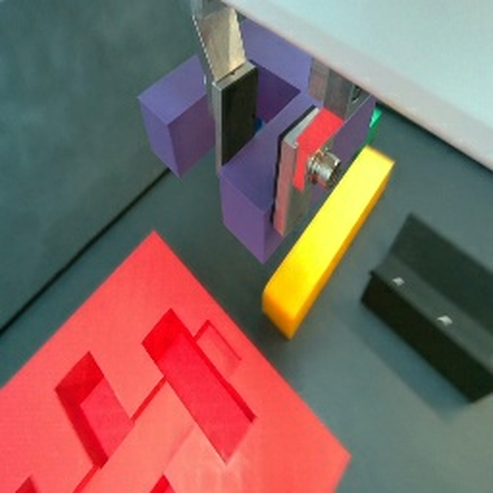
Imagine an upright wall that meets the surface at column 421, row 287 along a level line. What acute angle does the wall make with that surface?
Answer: About 89 deg
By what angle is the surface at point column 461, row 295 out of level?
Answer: About 51 deg
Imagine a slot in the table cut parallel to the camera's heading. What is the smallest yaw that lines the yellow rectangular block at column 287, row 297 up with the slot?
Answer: About 44 deg
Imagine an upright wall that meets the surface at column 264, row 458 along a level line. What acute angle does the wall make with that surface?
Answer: About 89 deg
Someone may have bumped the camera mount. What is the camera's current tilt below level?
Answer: About 56 deg
